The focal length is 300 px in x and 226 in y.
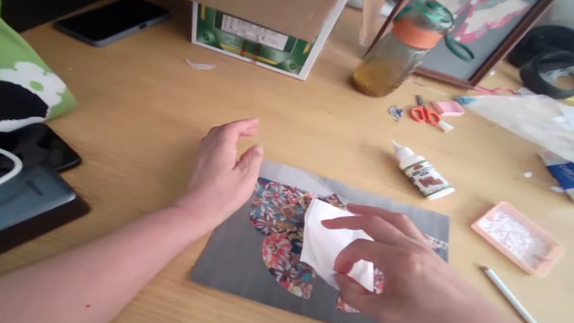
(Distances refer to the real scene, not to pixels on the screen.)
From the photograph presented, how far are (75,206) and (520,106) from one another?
743 millimetres

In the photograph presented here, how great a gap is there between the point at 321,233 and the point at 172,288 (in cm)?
15.3

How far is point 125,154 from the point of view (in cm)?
31.7

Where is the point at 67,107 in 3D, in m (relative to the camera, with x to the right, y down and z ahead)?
(-0.237, -0.076, 0.312)

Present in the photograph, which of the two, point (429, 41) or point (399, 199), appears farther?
point (429, 41)

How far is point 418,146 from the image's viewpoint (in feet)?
1.535

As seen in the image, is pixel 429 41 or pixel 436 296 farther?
pixel 429 41

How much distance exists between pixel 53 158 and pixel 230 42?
332 mm

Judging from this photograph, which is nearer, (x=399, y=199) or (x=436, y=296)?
(x=436, y=296)

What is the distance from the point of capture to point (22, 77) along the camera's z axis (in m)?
0.267

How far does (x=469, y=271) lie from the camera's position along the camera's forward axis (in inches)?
13.70

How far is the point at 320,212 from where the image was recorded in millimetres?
329

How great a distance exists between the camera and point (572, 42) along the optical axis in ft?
2.502

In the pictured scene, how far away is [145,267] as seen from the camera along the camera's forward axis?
0.701ft

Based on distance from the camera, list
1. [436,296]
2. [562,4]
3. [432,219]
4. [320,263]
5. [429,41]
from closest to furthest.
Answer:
1. [436,296]
2. [320,263]
3. [432,219]
4. [429,41]
5. [562,4]

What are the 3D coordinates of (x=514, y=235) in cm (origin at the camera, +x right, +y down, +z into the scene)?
(28.8, 12.7, 40.3)

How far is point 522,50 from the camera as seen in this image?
2.431ft

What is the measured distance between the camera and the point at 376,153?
42.9cm

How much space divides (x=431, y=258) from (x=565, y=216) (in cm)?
38.2

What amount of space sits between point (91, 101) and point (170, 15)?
0.878 feet

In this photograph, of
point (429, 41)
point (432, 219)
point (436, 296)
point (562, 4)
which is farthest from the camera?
point (562, 4)

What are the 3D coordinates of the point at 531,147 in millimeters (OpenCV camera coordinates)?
(408, -27, 549)

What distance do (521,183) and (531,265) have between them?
0.559 ft
